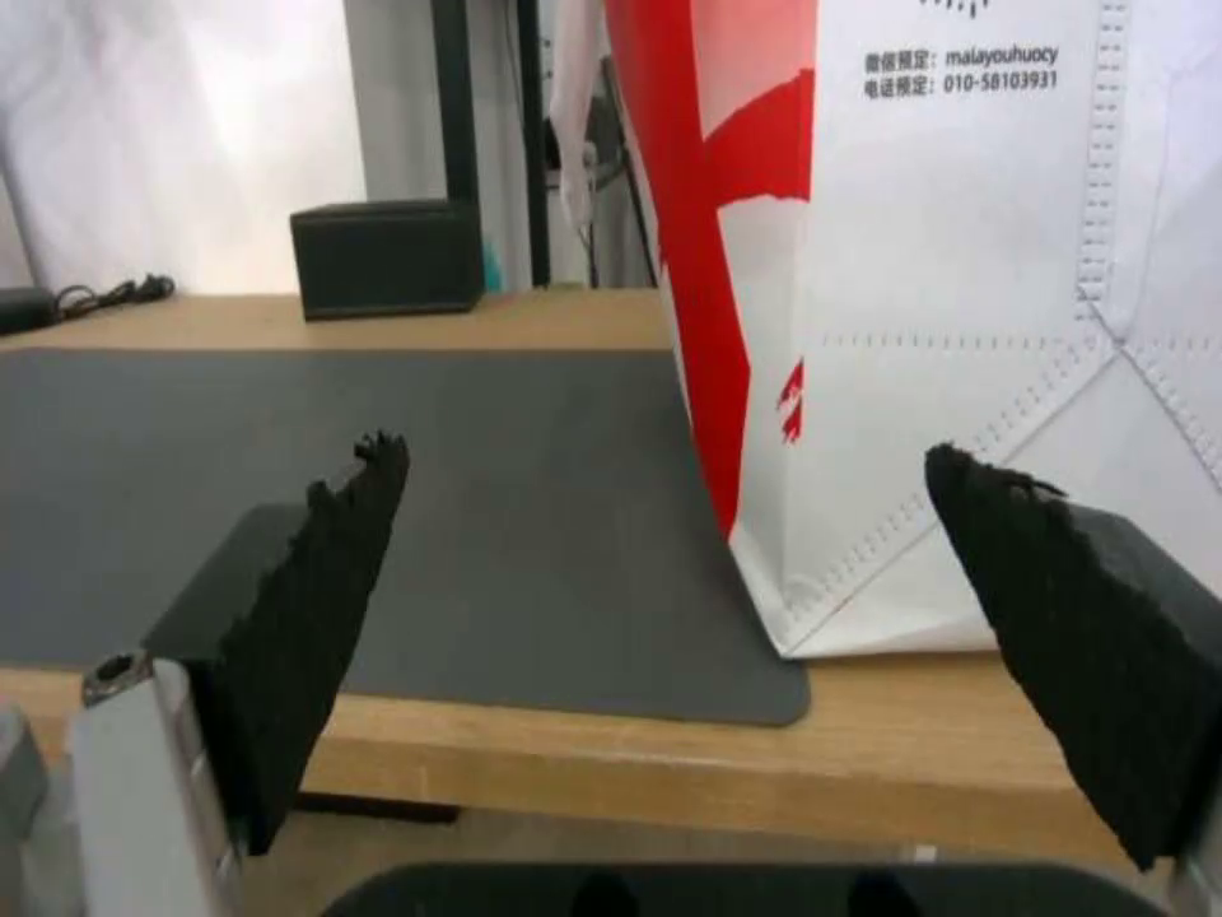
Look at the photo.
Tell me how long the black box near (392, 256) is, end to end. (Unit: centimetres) Approximately 22.2 centimetres.
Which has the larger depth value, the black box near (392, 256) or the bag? The black box.
